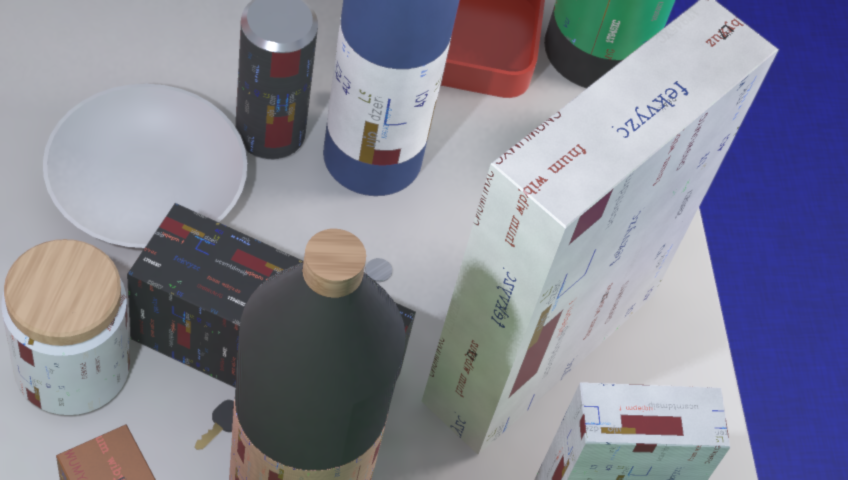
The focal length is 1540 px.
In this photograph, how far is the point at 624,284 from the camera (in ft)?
3.364

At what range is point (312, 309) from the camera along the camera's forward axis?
76.3 cm

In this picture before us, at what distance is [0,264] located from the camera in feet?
3.529

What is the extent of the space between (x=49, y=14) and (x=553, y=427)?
50.8cm

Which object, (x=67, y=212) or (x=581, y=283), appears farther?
(x=67, y=212)

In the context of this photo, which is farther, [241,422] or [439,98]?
[439,98]

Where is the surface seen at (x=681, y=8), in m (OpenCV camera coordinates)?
(0.373, -0.335, 2.229)

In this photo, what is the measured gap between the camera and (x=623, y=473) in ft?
3.026

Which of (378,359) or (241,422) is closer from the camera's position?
(378,359)

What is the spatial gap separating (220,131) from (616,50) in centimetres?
31.2

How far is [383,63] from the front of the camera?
3.350 ft

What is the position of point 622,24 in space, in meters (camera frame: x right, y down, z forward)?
(0.150, -0.163, 1.166)

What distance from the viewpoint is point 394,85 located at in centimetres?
103.9

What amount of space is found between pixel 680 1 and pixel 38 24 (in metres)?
1.252

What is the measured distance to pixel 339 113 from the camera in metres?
1.092

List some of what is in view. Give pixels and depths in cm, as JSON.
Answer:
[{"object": "coin", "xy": [379, 269], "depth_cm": 111.3}, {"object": "jar", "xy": [66, 326], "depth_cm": 93.5}]

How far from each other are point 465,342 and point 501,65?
0.337 m

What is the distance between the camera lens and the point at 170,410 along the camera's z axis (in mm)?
1033
